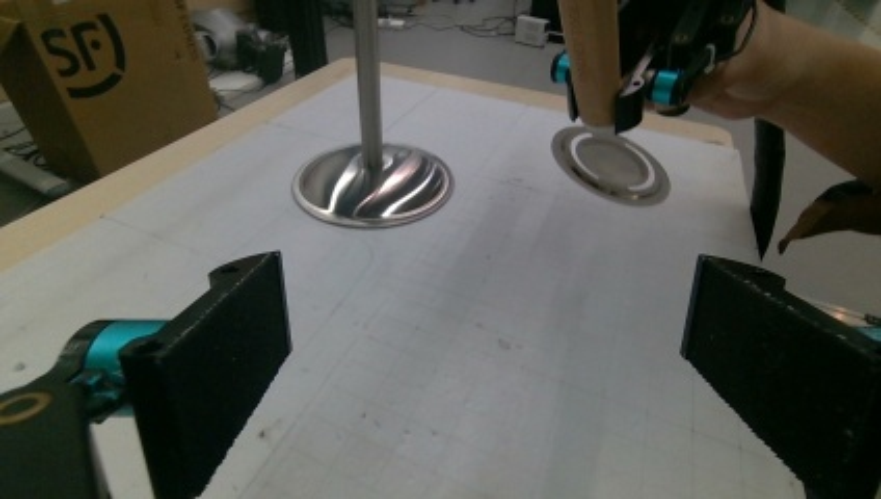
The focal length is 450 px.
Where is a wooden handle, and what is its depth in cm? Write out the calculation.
Position in the image: (591, 61)
Opposite edges: (570, 64), (618, 61)
Size in the image = √((618 − 570)² + (64 − 61)²) = 48 px
Physical size ≈ 2.0 cm
Depth = focal length × physical size / size in the image = 450 × 2.0 / 48 = 18.8 cm
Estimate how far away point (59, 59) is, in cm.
124.4
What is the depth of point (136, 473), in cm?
21.9
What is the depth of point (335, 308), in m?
0.30
